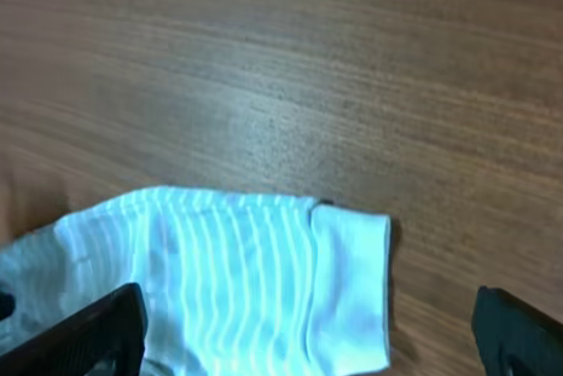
The straight-line distance between the gripper tips and the ribbed cuff at (348, 336) is 3 inches.
Measured from the camera, the striped cloth at (256, 269) is 8 inches away.
